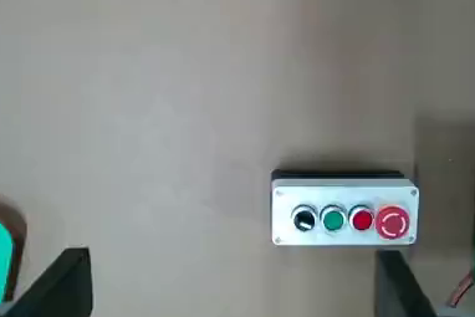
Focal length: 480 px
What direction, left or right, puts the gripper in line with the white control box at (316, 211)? right
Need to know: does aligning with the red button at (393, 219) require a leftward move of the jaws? no
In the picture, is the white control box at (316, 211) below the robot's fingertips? no
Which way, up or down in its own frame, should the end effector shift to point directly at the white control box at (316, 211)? down
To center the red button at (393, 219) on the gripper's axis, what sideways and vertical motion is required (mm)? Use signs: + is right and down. [151, 132]
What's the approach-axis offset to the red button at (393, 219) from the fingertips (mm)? 379
